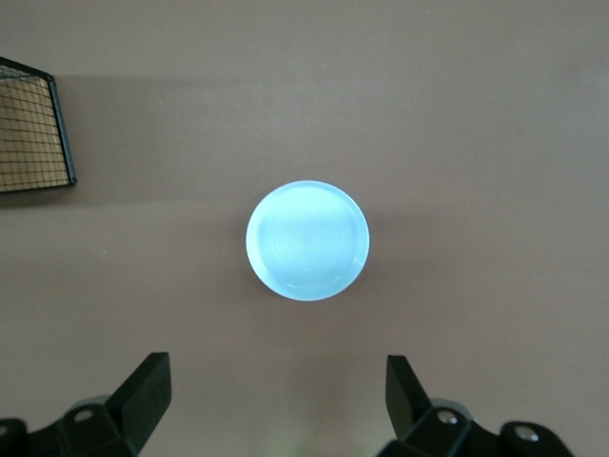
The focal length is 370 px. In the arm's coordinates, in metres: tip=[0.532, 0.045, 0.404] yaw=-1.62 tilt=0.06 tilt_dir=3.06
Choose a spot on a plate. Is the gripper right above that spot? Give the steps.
Plate: pixel (307, 237)
Going straight down, the gripper lands at: (297, 222)
Gap right in the image ≈ 0.015 m
Gap up in the image ≈ -0.024 m
Image right, in the arm's axes = (cos(yaw), sin(yaw)) = (cos(-1.62), sin(-1.62)) = (-0.049, -0.999)
Image up, in the arm's axes = (-sin(yaw), cos(yaw)) = (0.999, -0.049)
Move = gap right × image right + gap up × image up = 0.015 × (-0.049, -0.999) + (-0.024) × (0.999, -0.049) = (-0.025, -0.014) m
Target = tip + move = (0.532, 0.045) + (-0.025, -0.014) = (0.507, 0.031) m
Length of the move = √((-0.025)² + (-0.014)²) = 0.029 m
Lined up (within 0.02 m)? 0.029 ≥ 0.02, so no
